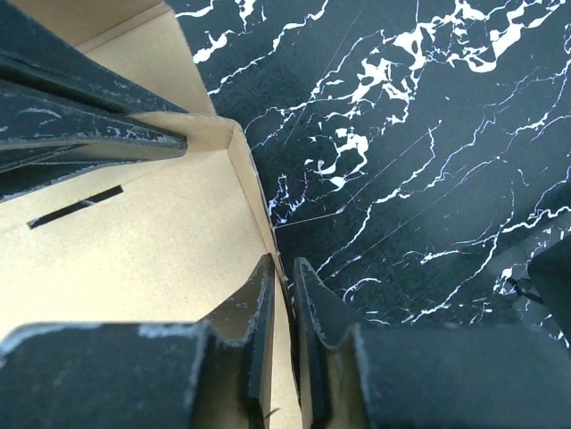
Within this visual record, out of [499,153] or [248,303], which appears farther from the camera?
[499,153]

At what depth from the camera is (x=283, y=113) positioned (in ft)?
0.783

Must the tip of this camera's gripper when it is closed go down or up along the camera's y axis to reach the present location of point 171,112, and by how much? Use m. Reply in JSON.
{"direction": "up", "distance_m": 0.052}

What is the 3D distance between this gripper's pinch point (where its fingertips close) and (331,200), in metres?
0.097

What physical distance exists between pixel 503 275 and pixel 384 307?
8.6 cm

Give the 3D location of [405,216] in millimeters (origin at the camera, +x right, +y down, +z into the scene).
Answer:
(79, -1, 237)

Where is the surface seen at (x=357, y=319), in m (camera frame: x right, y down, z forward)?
(0.016, 0.023, 0.081)

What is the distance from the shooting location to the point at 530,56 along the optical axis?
0.248 metres

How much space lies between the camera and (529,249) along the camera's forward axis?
0.781 ft

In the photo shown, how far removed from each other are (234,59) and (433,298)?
0.695 ft

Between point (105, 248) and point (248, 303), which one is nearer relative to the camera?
point (248, 303)

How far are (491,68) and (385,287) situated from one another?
0.173 m

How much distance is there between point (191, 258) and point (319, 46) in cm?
16.9

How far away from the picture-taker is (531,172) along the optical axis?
242mm

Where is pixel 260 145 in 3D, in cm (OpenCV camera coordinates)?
(-1.9, -4.9, 23.6)

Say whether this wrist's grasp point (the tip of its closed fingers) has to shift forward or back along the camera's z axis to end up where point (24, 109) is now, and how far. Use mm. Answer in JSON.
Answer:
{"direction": "back", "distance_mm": 76}

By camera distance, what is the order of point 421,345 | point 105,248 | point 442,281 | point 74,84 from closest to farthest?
1. point 421,345
2. point 74,84
3. point 105,248
4. point 442,281

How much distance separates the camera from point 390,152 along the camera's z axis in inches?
9.43

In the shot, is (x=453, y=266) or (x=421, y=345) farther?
(x=453, y=266)

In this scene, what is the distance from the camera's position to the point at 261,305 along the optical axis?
96mm

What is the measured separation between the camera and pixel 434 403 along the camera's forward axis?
0.029 m

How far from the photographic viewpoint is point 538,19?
9.86 inches

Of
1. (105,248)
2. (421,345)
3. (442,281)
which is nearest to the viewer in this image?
(421,345)

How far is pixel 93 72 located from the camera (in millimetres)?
87

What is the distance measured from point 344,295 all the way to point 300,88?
14.3cm

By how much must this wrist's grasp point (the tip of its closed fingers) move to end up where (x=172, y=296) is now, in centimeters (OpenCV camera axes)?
(-6.1, 2.2, 3.7)

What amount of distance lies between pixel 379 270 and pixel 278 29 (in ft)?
0.589
